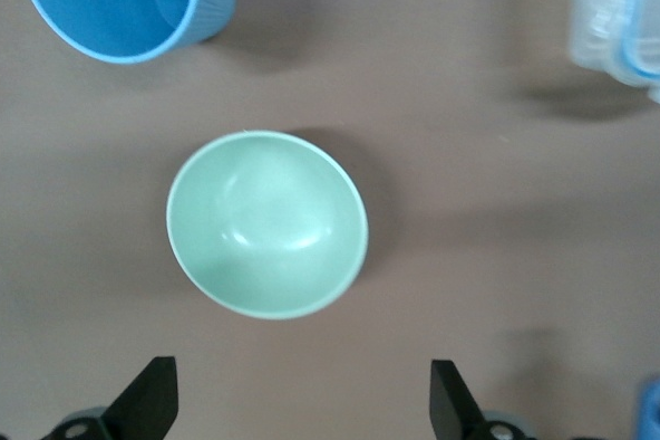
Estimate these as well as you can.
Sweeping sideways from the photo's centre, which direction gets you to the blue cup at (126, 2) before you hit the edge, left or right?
Left

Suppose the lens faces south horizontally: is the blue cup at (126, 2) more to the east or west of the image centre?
East

